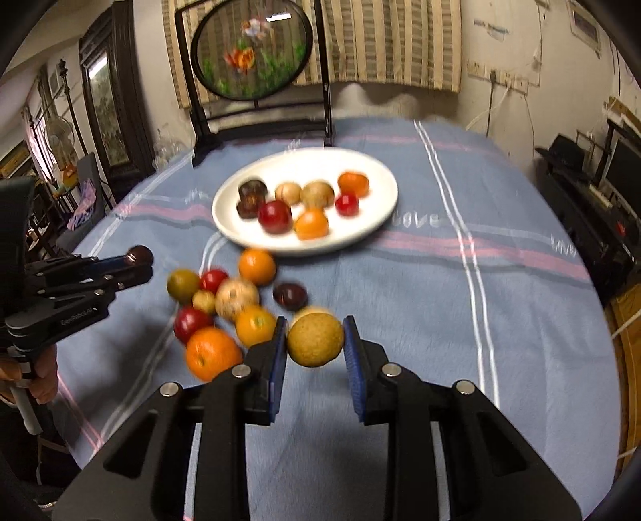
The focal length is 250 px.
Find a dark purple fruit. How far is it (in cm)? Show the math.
Pixel: (290, 295)
Endpoints: (273, 296), (307, 296)
Size in pixels = 307 - 273 = 34 px
Real size ~ 3.2 cm
Depth = focal length * real size / size in pixels = 250 * 3.2 / 34 = 23.5 cm
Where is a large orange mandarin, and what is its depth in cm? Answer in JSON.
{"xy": [212, 351], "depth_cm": 16.3}
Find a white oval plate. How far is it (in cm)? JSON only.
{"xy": [303, 165], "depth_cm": 40.6}
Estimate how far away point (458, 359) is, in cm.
17.3
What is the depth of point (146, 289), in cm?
26.3
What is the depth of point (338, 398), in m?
0.17
